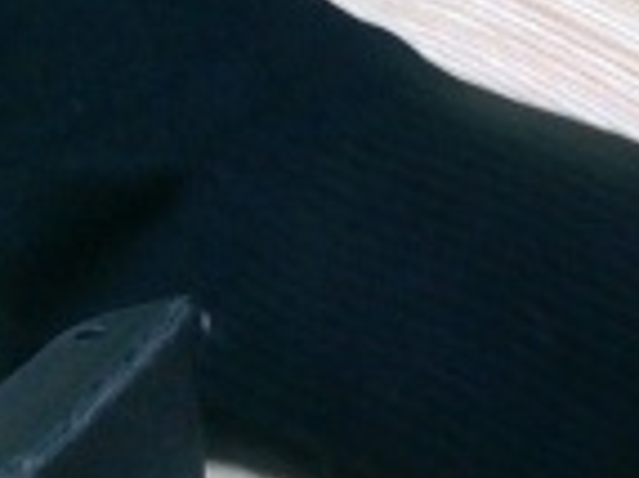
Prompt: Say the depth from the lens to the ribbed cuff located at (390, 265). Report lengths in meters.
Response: 0.156

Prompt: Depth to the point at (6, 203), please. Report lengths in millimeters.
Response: 181

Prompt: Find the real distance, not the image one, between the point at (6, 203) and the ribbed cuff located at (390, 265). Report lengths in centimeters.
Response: 7.0

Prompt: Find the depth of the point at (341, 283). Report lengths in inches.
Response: 6.2

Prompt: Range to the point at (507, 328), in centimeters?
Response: 14.6

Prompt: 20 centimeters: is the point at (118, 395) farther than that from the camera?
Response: No.

